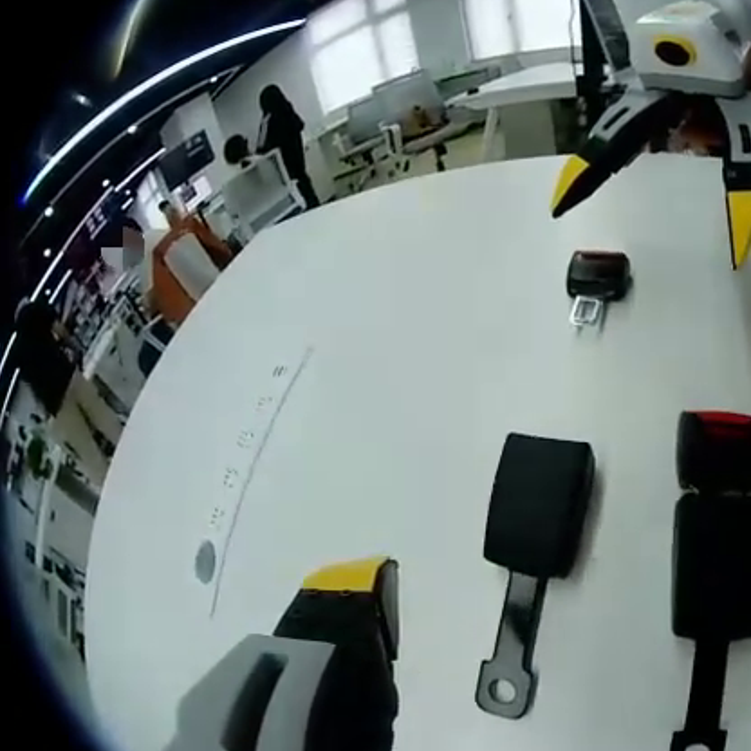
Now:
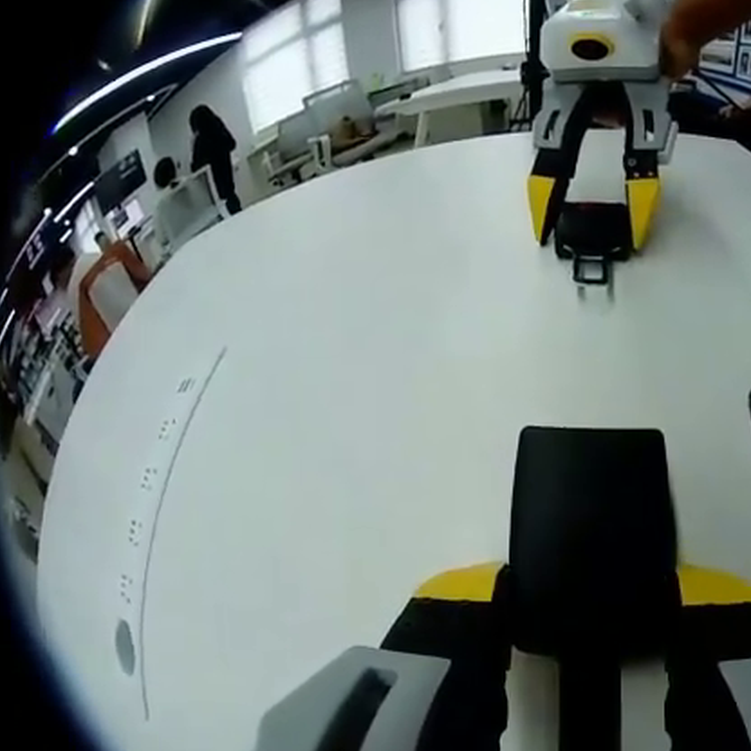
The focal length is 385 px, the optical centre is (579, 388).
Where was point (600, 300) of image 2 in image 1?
[592, 335]
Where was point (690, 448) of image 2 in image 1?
[628, 455]
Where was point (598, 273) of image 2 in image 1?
[592, 314]
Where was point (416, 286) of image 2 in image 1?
[464, 313]
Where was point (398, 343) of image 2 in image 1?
[448, 359]
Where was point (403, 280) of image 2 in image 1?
[455, 307]
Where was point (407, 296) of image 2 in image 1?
[457, 322]
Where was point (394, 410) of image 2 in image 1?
[441, 408]
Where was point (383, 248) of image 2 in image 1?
[442, 274]
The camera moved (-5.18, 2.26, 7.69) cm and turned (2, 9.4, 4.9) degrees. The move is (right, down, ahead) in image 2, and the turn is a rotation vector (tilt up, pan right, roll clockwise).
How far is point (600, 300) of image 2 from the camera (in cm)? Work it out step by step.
In image 1: (592, 335)
Lens distortion: small
Without the rotation = (592, 335) rotated by (-2, -9.4, -4.9) degrees = (525, 350)
Shift in x = 525 - 600 = -75 px
Pixels from centre = 525 - 579 = -54 px
Depth = (focal length * move right - pixels from centre * move ahead) / shift = (385 * (-5.18) - (-54) * 7.69) / (-75) = (-1994.3 - (-415.26)) / (-75) = -1579.04 / (-75) = 21.1 cm
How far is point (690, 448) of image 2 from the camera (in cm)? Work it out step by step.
In image 1: (628, 455)
Lens distortion: small
Without the rotation = (628, 455) rotated by (-2, -9.4, -4.9) degrees = (571, 467)
Shift in x = 571 - 690 = -119 px
Pixels from centre = 571 - 579 = -8 px
Depth = (focal length * move right - pixels from centre * move ahead) / shift = (385 * (-5.18) - (-8) * 7.69) / (-119) = (-1994.3 - (-61.52)) / (-119) = -1932.78 / (-119) = 16.2 cm
